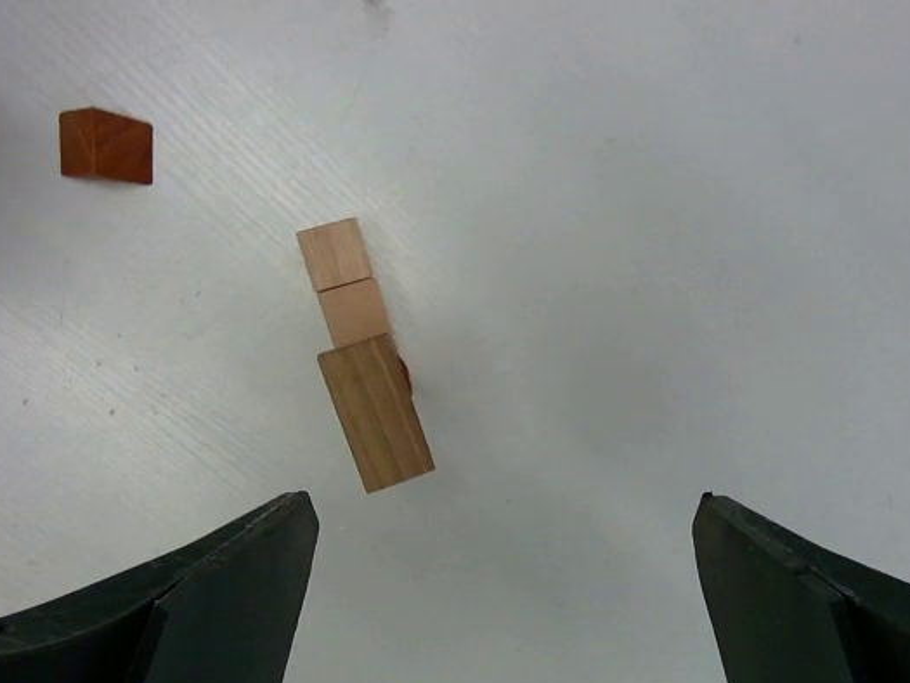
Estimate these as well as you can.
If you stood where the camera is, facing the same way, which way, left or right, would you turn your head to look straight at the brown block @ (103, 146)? left
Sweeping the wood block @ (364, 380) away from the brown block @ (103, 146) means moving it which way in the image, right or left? right
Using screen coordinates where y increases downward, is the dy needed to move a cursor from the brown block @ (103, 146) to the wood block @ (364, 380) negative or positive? positive
